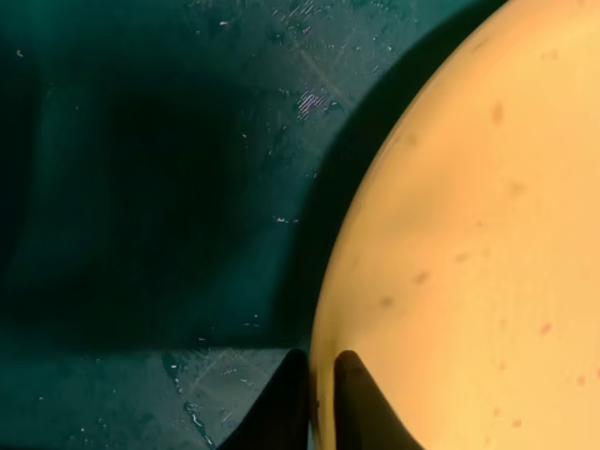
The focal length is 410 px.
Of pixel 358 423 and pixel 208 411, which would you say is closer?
pixel 358 423

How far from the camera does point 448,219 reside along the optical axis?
96mm

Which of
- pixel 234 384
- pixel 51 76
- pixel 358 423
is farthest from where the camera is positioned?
pixel 234 384

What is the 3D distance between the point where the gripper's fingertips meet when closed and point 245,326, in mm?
21

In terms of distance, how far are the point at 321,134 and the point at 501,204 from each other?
0.157 feet

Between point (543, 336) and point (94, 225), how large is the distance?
120 mm

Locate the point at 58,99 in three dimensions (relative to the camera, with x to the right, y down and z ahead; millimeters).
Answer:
(-48, -25, 83)

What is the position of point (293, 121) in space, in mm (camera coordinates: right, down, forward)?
(-1, -23, 91)

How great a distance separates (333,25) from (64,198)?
0.068 metres

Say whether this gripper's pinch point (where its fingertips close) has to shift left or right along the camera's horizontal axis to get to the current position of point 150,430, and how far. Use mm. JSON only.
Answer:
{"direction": "left", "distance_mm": 43}

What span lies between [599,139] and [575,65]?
2.0 cm

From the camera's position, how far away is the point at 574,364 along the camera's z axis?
0.116 meters

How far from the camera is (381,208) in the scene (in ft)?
0.306

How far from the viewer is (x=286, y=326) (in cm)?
10.4

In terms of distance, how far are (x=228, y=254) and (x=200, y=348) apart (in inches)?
0.99

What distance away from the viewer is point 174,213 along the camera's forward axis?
9.3cm

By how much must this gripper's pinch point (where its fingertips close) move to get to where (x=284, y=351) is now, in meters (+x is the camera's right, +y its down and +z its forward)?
(-0.009, -0.001, 0.010)

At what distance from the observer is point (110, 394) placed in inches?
3.96

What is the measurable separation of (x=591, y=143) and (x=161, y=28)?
0.343 feet

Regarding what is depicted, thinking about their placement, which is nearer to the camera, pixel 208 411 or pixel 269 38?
pixel 269 38

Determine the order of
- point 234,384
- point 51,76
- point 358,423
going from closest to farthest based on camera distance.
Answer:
point 358,423 → point 51,76 → point 234,384

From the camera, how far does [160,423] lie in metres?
0.105

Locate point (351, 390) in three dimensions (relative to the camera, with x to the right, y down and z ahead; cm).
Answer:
(0.9, 3.0, 7.2)

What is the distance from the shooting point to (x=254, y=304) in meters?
0.101

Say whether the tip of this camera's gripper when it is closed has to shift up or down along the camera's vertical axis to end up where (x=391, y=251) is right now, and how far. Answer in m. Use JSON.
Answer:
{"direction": "up", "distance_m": 0.028}

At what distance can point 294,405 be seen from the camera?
69mm
